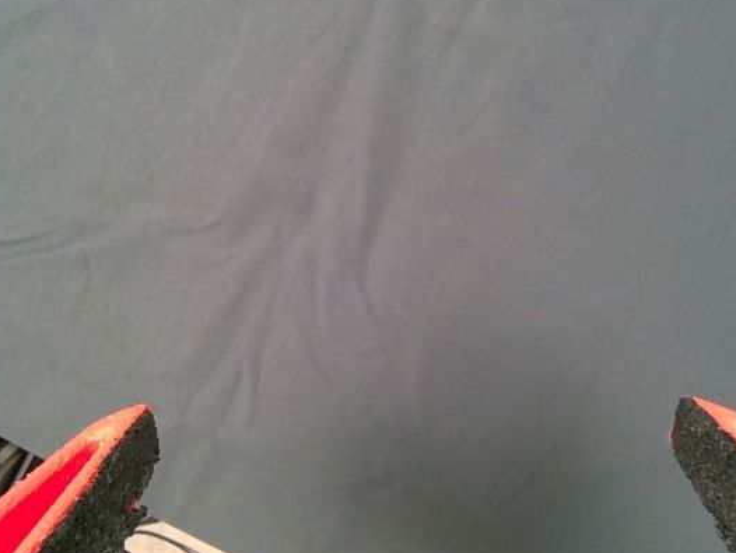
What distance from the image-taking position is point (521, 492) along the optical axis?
25.8cm

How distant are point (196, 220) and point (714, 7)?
0.824ft

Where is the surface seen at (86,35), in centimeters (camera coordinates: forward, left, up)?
(23.0, 12.0, 10.2)

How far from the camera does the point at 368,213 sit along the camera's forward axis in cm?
24.4

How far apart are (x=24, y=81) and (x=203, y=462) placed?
18.5 cm

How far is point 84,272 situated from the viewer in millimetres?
239

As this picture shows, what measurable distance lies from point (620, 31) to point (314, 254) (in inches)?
6.68

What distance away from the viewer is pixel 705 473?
0.288 feet

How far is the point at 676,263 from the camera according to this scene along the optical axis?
0.827 feet

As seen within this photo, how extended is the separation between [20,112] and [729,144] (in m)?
0.318

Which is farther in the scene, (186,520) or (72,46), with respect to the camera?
(186,520)

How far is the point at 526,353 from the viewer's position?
0.829 feet

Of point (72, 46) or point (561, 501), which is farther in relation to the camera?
point (561, 501)

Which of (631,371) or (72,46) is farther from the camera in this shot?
(631,371)

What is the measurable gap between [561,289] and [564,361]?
0.114 feet

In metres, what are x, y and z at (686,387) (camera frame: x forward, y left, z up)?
(0.257, -0.154, -0.054)

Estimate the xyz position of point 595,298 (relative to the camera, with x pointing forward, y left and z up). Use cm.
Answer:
(25.2, -10.7, -1.1)

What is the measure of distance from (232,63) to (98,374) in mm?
151

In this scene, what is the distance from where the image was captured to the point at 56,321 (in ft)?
0.788

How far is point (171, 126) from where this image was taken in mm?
235

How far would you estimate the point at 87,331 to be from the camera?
0.792 ft
